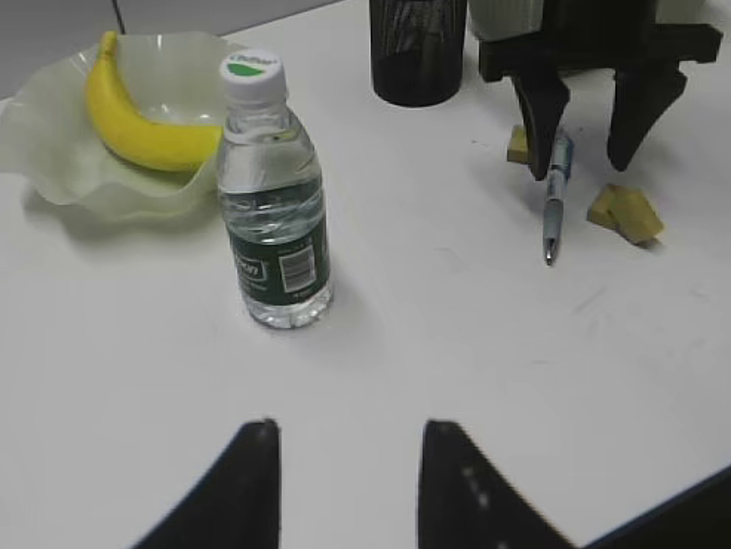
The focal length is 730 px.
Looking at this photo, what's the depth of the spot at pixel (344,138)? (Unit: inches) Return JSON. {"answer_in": 23.1}
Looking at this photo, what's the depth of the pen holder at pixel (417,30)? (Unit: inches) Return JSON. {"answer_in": 22.3}
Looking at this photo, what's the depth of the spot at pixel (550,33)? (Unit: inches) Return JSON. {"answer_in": 17.7}
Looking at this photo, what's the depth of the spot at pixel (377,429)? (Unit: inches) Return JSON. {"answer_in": 15.8}
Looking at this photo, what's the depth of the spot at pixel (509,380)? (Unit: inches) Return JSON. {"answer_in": 16.6}
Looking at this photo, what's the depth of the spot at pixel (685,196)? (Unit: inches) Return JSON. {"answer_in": 20.6}
